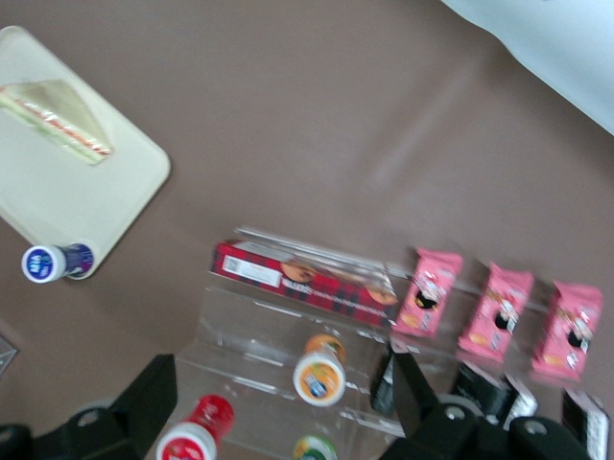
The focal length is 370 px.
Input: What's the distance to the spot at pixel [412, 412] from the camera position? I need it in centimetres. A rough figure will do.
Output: About 11 centimetres.
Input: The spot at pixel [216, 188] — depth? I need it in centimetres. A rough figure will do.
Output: The camera is 59 centimetres from the spot at pixel [216, 188].
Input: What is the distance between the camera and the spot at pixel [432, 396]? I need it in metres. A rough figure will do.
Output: Roughly 0.11 metres from the viewpoint.
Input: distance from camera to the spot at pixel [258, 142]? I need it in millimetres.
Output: The spot at pixel [258, 142] sits about 579 millimetres away.
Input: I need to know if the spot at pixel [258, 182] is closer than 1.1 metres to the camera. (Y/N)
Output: Y
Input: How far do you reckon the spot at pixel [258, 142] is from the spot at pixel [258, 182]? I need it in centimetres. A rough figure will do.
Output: Roughly 6 centimetres.
